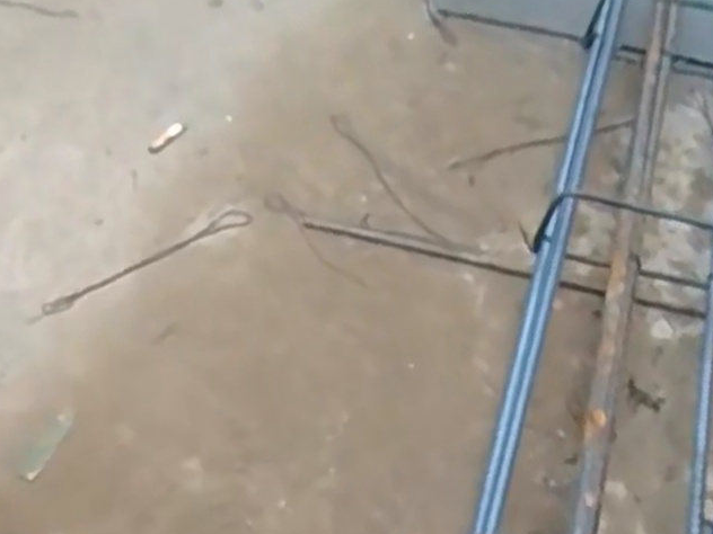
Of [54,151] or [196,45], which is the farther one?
[196,45]

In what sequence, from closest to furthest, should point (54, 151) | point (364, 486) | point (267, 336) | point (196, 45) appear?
point (364, 486) < point (267, 336) < point (54, 151) < point (196, 45)

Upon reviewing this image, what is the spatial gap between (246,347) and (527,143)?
33.9cm

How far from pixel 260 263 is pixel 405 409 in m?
0.192

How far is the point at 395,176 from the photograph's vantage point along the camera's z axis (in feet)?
2.761

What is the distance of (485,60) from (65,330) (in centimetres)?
51.0

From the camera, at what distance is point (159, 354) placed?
0.701m

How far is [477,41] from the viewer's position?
960 millimetres

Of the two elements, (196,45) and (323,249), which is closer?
(323,249)

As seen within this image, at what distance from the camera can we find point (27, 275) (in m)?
0.739

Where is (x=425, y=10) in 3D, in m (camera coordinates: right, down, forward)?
(0.074, -0.278, 0.977)

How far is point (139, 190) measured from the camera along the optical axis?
0.823 metres

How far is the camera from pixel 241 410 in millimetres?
676

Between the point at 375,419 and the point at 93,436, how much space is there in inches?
8.41

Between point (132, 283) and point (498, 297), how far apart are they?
1.015 feet

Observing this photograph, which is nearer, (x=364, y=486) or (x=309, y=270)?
(x=364, y=486)

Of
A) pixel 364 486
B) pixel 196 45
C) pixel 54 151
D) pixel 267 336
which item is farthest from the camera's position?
pixel 196 45

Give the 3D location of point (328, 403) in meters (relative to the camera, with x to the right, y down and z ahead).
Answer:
(-0.022, 0.105, 0.676)

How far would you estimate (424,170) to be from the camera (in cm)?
84.3

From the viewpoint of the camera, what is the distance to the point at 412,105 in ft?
2.960

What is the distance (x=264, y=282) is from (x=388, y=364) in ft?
0.445

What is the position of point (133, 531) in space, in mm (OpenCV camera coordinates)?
(-157, 187, 609)

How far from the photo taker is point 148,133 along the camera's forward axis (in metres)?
0.859
